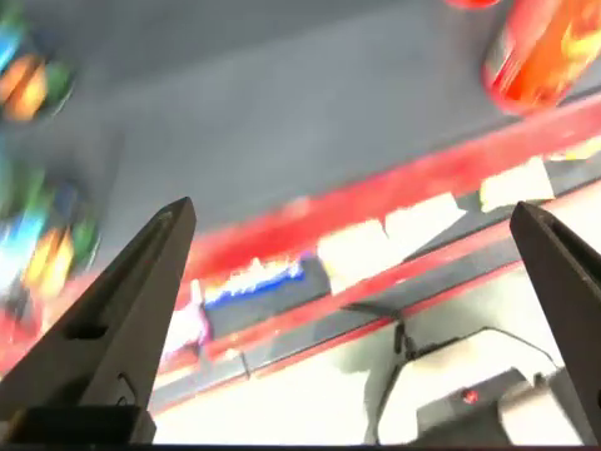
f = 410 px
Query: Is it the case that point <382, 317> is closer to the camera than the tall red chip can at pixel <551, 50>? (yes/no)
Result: No
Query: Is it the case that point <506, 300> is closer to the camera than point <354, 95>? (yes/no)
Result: No
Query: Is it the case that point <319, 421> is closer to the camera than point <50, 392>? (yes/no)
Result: No
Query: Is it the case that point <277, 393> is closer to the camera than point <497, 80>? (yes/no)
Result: No
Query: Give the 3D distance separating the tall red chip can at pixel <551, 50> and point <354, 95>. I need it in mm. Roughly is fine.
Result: 133
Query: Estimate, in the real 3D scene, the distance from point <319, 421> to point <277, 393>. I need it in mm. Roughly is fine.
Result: 136
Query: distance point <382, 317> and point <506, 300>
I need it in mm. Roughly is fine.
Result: 406
